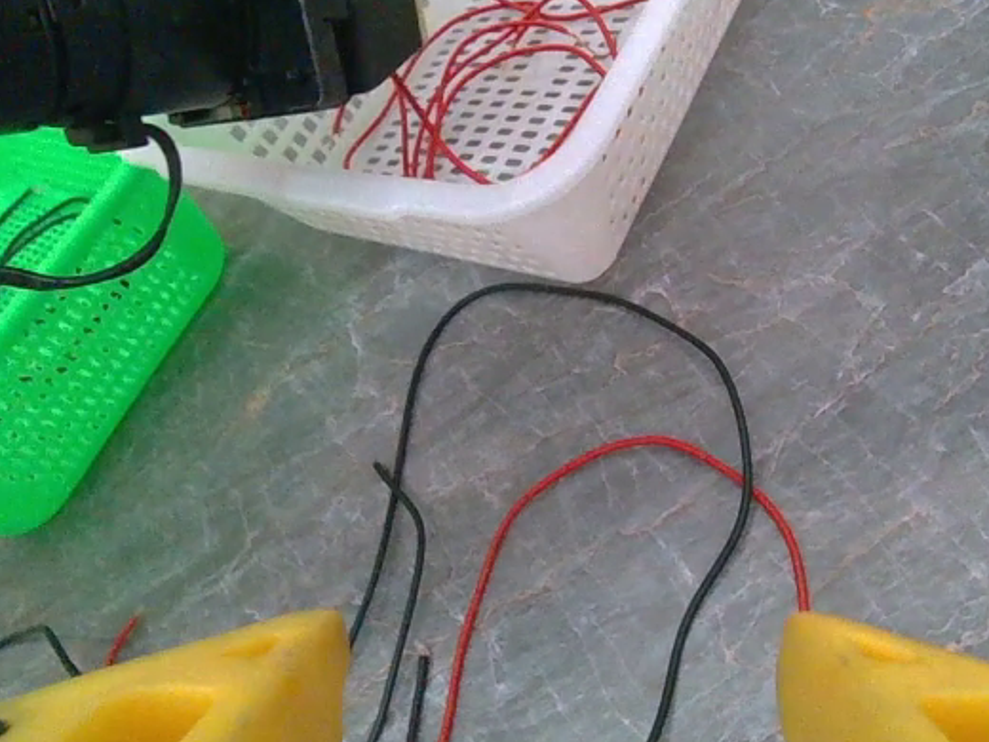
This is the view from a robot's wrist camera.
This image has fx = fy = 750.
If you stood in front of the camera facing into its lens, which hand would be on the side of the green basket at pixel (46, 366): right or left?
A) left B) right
B
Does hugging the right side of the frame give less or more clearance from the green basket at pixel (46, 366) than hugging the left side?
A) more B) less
A
